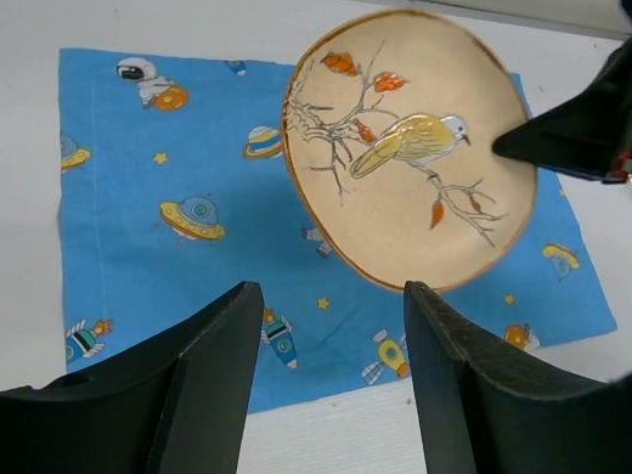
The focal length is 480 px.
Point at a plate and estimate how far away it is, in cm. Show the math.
Position in the image: (398, 103)
Edge pixels: (349, 23), (475, 276)
Apparent span = sqrt((475 - 349)**2 + (276 - 23)**2) = 283 px
True span ~ 19.0 cm
Depth = focal length * true span / apparent span = 480 * 19.0 / 283 = 32.2 cm
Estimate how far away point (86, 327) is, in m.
0.364
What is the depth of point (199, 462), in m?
0.090
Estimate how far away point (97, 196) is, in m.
0.401
